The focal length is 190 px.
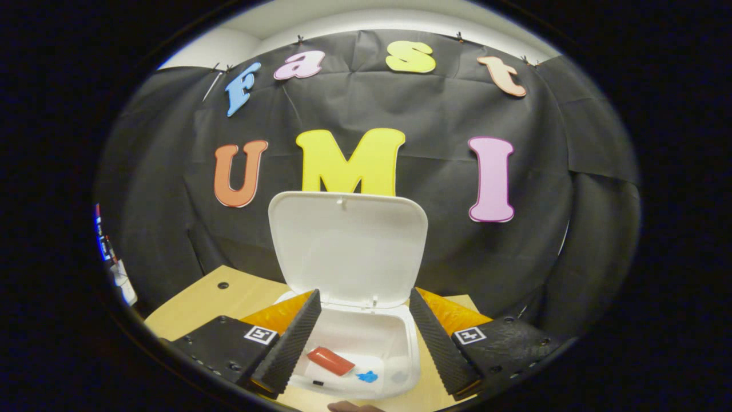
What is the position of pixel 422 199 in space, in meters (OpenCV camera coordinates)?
(0.163, -0.040, 0.533)

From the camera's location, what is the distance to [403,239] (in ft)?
0.67

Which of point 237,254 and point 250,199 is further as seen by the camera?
point 237,254

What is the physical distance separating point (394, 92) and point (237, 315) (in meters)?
1.01

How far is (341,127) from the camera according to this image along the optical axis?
520 mm

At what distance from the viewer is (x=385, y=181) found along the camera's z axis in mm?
537

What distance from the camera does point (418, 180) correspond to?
0.53m

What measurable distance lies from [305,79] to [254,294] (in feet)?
3.21

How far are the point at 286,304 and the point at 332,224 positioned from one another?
0.379 ft

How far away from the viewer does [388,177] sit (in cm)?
53.3

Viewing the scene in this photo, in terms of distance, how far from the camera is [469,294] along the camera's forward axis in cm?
58.3

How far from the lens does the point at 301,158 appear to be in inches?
21.78

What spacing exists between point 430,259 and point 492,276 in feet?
0.98

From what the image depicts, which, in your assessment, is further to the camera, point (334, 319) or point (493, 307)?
point (493, 307)

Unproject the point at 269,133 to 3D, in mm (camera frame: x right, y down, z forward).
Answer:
(-366, -331, 547)

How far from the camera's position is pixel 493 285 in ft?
1.82

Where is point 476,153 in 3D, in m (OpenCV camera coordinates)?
(0.335, -0.206, 0.468)

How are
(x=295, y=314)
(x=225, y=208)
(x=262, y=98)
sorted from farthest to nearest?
(x=225, y=208)
(x=262, y=98)
(x=295, y=314)

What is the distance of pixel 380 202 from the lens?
7.39 inches

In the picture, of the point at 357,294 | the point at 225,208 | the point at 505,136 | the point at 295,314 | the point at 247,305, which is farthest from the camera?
the point at 225,208

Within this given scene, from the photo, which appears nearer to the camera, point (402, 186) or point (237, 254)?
point (402, 186)

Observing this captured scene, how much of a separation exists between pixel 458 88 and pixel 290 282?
777 mm

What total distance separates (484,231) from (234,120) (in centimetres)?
112.0
